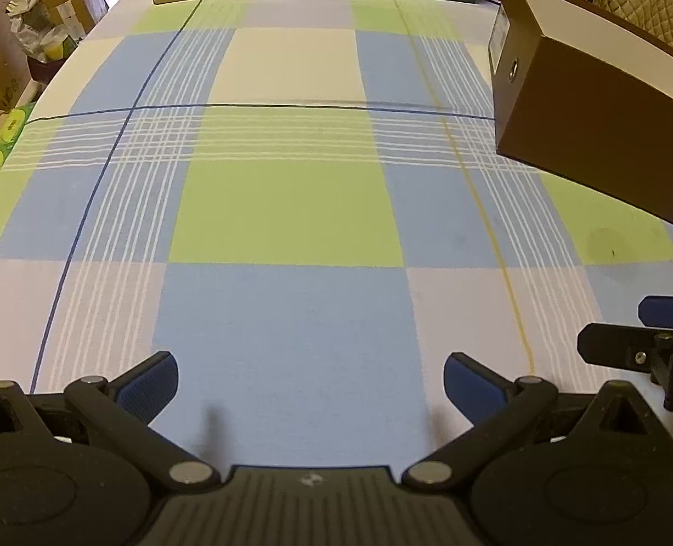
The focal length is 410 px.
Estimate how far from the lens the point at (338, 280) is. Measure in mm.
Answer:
around 247 millimetres
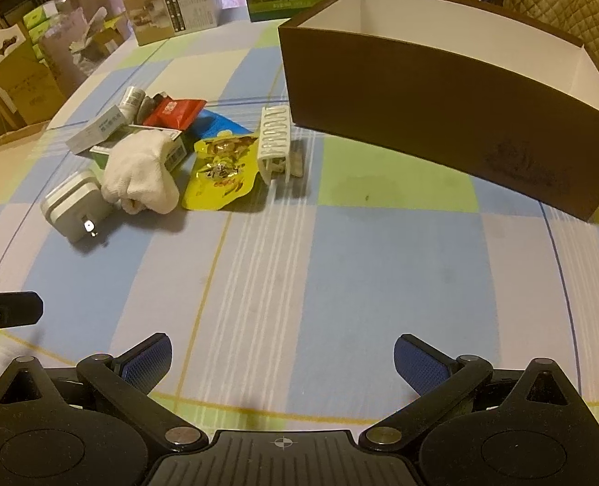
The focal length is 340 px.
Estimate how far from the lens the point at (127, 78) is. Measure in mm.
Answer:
around 516 millimetres
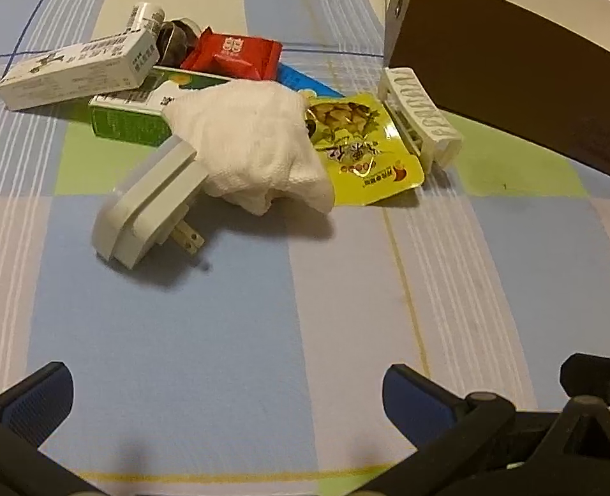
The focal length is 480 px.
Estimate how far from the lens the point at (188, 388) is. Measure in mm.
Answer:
around 231 millimetres
